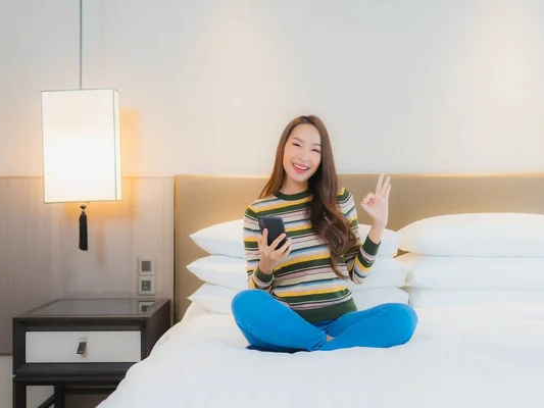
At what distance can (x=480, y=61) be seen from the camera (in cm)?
240

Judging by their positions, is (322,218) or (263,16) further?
(263,16)

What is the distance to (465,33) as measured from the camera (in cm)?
240

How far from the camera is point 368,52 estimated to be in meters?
2.40

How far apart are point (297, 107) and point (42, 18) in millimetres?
1200

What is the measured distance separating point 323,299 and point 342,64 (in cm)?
119

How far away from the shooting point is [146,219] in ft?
7.85

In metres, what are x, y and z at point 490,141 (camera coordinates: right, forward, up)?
(0.97, 2.40, 0.28)

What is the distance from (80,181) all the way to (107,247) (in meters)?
0.35

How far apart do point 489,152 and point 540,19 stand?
2.07ft

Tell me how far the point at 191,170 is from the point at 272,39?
0.69 meters

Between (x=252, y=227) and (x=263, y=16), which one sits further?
(x=263, y=16)

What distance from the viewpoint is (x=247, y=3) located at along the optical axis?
2.40m

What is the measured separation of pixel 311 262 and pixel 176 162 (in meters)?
0.97

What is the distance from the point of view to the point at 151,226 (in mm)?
2390

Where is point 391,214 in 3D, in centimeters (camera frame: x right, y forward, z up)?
(51, 232, -5)

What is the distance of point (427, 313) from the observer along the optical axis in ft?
5.96

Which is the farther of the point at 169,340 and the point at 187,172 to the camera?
the point at 187,172

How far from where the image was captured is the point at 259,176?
2342mm

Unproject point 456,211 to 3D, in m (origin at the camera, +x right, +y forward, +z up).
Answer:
(0.80, 2.33, -0.03)

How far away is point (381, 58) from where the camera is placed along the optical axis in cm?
240
